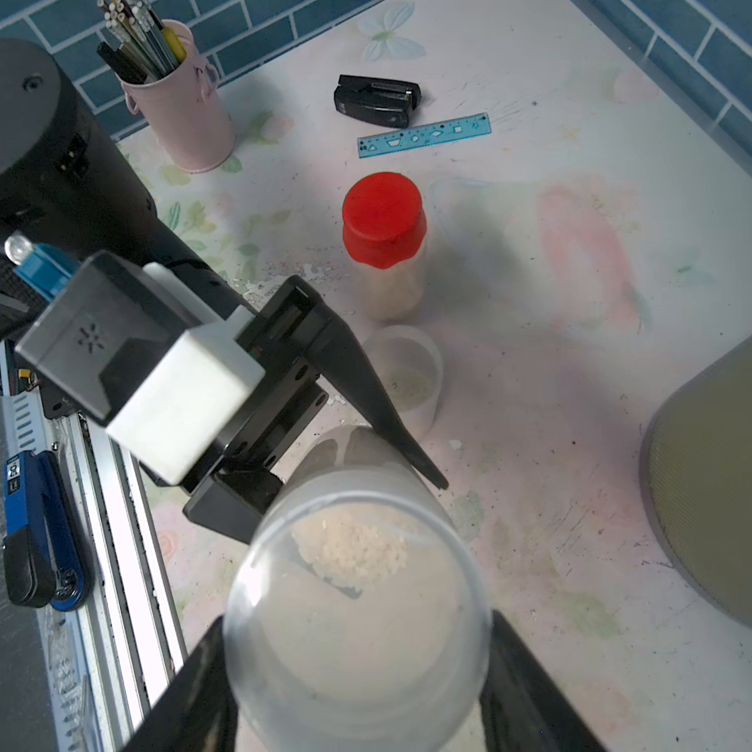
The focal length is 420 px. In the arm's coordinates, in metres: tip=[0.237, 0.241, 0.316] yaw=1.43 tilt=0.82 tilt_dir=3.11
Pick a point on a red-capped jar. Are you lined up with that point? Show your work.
Red-capped jar: pixel (385, 241)
Spot straight below the gripper: (349, 631)
Offset right in the picture ≈ 0.007 m
Offset up in the picture ≈ 0.233 m
Picture right, in the arm's axes = (cos(yaw), sin(yaw)) = (cos(1.43), sin(1.43)) = (0.140, 0.990)
Picture up, in the arm's axes = (-sin(yaw), cos(yaw)) = (-0.990, 0.140)
Move = offset right × picture right + offset up × picture up = 0.007 × (0.140, 0.990) + 0.233 × (-0.990, 0.140) = (-0.230, 0.040) m
Goal = tip + move = (0.237, 0.241) + (-0.230, 0.040) = (0.007, 0.281) m
Distance to move = √((-0.230)² + 0.040²) = 0.233 m
Lined up (within 0.02 m)? 0.233 ≥ 0.02, so no
